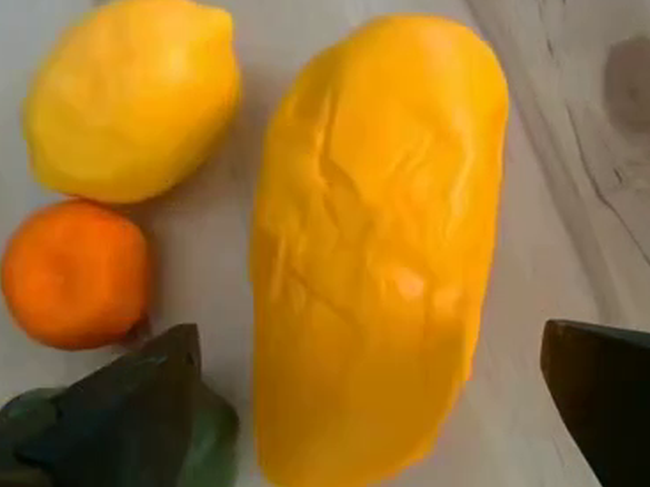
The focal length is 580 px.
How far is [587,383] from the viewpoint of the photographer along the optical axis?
0.092m

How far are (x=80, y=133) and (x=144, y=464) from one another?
96 mm

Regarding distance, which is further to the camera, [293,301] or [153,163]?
[153,163]

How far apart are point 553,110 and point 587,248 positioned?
0.038 metres

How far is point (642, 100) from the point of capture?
0.150m

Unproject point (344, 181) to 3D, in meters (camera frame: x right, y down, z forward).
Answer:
(0.004, -0.013, 0.121)

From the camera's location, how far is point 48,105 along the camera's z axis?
0.478 feet

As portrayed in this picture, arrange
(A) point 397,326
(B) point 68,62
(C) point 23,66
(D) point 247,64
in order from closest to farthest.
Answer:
(A) point 397,326 < (B) point 68,62 < (D) point 247,64 < (C) point 23,66

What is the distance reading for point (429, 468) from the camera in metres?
0.155

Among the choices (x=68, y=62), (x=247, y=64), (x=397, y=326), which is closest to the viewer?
(x=397, y=326)

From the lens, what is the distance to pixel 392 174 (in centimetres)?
11.9

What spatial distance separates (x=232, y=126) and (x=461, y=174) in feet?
0.280

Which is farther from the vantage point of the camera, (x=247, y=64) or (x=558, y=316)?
(x=247, y=64)

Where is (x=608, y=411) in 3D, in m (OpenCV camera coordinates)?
(0.043, 0.025, 0.086)

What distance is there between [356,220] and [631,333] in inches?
2.13

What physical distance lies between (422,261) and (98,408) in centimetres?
6.9

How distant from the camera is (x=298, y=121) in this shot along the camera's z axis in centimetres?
12.8

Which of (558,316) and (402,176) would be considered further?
(558,316)

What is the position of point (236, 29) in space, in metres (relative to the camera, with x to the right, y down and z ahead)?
(-0.028, -0.068, 0.182)

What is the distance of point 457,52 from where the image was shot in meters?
0.126

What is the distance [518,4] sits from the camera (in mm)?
161

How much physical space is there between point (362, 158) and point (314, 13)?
7.7 cm

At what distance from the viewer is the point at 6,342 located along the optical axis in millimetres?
193
